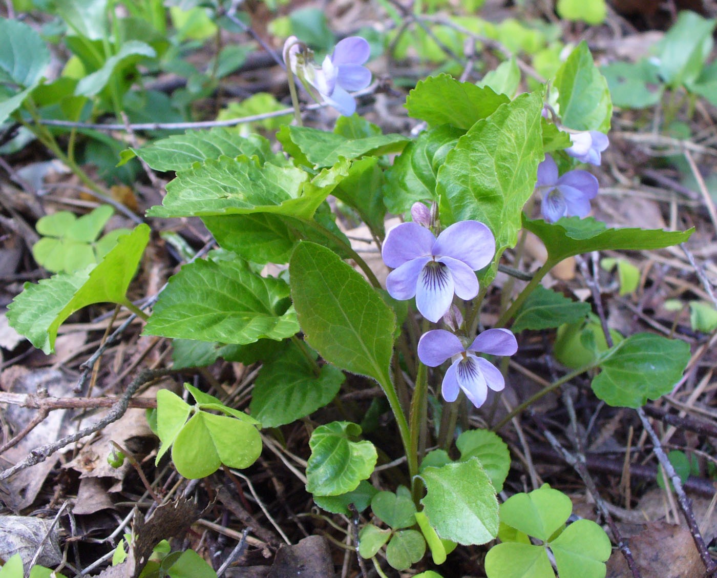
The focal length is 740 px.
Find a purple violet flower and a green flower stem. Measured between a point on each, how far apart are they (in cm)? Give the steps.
Purple violet flower: pixel (436, 264), depth ≈ 13.9 cm
Green flower stem: pixel (418, 423), depth ≈ 14.9 cm
Gap in the image plane ≈ 3.2 cm
Depth gap = 14.9 - 13.9 = 1.0 cm
Distance = sqrt(gap in the image plane^2 + depth gap^2) = sqrt(3.2^2 + 1.0^2) = 3.4 cm
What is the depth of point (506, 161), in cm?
14.1
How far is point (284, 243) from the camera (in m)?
0.164
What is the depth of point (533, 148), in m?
0.131
